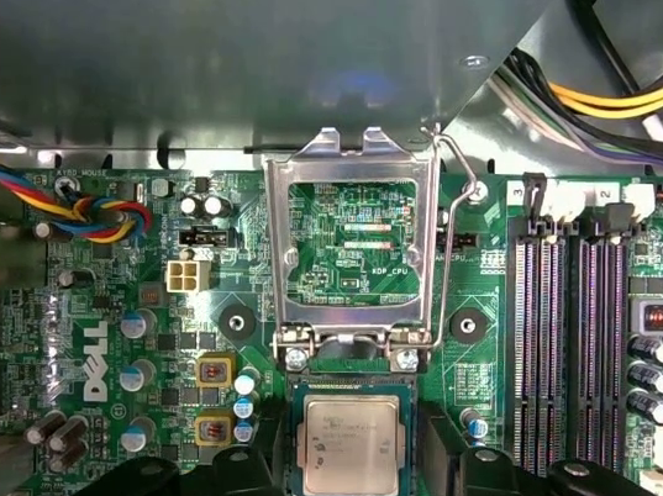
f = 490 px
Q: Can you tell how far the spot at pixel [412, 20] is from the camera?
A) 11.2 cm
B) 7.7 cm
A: B
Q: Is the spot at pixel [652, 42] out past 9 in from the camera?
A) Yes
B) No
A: B
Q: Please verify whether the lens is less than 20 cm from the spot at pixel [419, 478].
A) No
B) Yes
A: B
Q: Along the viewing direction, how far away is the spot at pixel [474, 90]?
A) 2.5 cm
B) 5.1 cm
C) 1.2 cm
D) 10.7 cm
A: D
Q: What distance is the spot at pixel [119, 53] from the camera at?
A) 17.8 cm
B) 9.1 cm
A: B
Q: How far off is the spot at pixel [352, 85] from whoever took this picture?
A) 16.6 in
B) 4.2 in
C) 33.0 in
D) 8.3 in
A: B
